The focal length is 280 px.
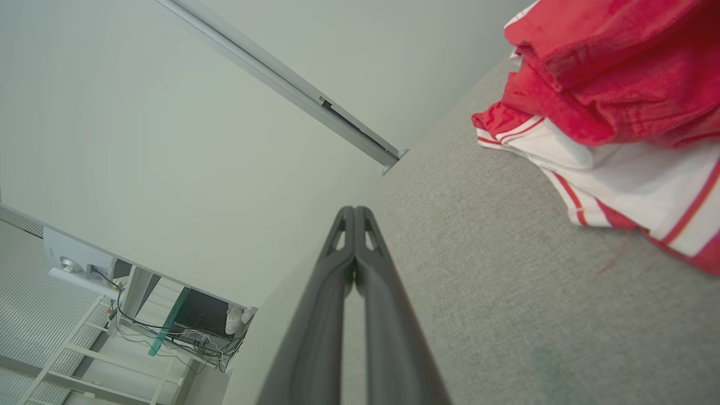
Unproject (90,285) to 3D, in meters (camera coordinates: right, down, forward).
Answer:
(-1.096, 0.350, 1.103)

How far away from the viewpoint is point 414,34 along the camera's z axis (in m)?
0.605

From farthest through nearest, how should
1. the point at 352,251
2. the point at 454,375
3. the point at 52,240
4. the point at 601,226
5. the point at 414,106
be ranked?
the point at 52,240, the point at 414,106, the point at 454,375, the point at 601,226, the point at 352,251

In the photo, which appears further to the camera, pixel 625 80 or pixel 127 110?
pixel 127 110

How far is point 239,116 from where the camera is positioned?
736mm

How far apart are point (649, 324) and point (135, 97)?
0.981 m

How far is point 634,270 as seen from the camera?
136 mm

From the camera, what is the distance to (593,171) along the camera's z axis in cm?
16.8

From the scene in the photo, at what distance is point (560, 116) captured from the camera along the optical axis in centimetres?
14.4

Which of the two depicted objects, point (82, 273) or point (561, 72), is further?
point (82, 273)

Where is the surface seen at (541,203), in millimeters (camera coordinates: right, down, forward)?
(131, 2, 195)

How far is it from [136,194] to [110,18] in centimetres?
52.8

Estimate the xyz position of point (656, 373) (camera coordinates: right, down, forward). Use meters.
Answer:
(0.133, 0.077, 0.114)

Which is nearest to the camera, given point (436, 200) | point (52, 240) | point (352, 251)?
point (352, 251)

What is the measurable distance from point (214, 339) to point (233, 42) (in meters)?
1.675

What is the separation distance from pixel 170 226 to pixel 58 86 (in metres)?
0.511

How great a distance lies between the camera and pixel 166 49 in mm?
637

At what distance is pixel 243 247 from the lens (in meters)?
1.064

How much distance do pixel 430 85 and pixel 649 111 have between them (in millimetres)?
605

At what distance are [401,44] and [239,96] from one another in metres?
0.417

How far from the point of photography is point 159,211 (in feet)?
3.128

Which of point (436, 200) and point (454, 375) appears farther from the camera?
point (436, 200)

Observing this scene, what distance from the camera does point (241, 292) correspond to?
1.244 meters
